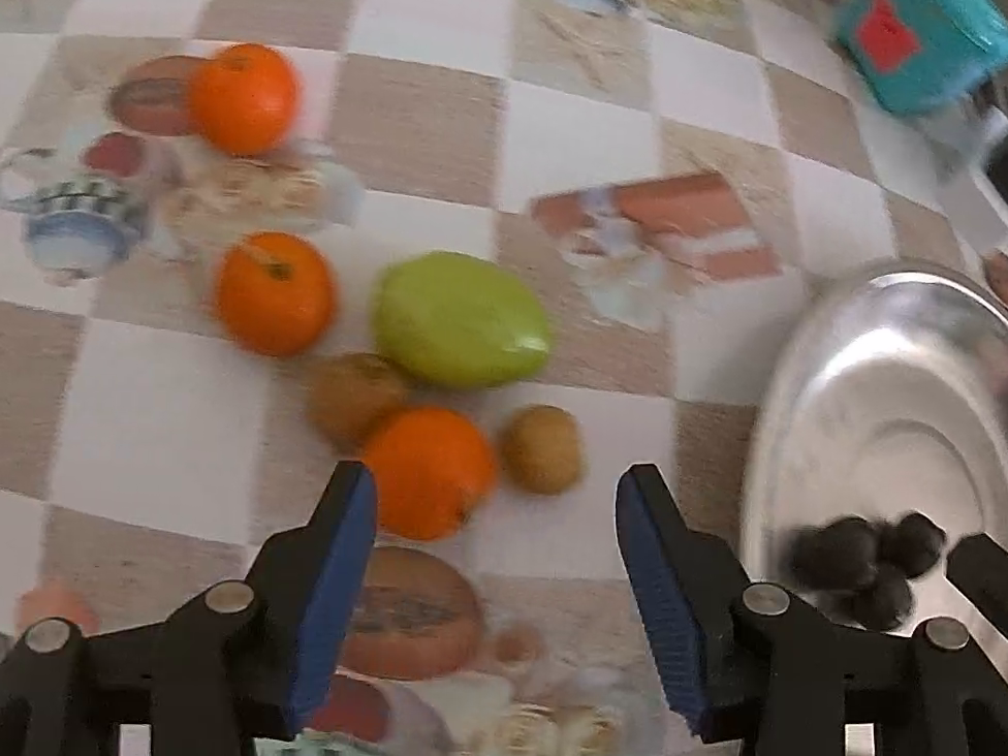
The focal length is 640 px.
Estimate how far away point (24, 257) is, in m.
0.180
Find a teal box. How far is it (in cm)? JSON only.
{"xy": [918, 28], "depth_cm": 26.7}
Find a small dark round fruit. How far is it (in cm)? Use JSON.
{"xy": [838, 555], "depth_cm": 18.4}
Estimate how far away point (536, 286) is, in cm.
21.8
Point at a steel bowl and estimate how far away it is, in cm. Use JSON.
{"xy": [906, 396], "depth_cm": 23.6}
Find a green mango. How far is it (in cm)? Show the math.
Pixel: (453, 321)
Opposite edges: (372, 320), (547, 320)
Span in pixels = 547 − 372 = 175 px
True span ≈ 5.0 cm
Depth = focal length × true span / span in pixels = 640 × 5.0 / 175 = 18.3 cm
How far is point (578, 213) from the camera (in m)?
0.232
